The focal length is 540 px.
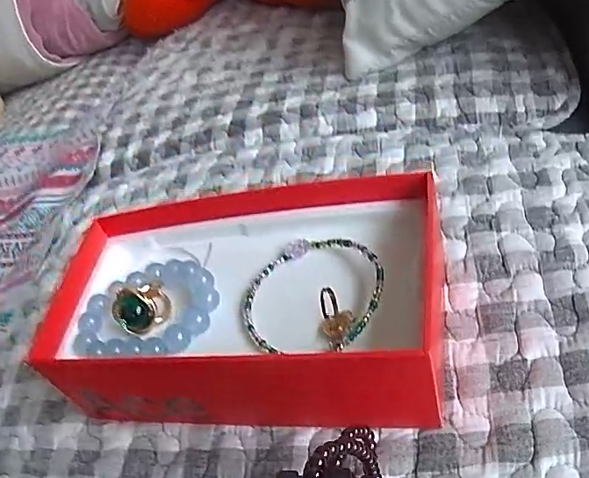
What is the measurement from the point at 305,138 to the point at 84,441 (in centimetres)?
25.2

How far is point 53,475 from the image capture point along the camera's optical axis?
24.1cm

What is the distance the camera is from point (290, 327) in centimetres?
21.9

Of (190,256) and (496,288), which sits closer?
(496,288)

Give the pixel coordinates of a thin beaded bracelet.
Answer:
[314, 298]

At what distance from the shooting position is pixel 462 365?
8.70 inches

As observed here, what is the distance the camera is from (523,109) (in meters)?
0.37

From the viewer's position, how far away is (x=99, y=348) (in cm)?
23.7

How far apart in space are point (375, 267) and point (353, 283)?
11 millimetres

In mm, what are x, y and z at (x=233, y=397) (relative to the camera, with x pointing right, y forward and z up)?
(-25, 212, -64)

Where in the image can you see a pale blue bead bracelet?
[147,311]

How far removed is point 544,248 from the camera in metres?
0.25

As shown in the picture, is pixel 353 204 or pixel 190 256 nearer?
pixel 353 204

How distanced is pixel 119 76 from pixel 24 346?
0.58 m

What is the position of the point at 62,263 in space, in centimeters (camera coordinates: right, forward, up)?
(-17.1, 37.3, -1.2)

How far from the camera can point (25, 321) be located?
0.35 metres

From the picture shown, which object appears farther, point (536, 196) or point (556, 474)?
point (536, 196)

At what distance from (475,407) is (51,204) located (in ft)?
1.45

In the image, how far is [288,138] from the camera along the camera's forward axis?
1.401ft
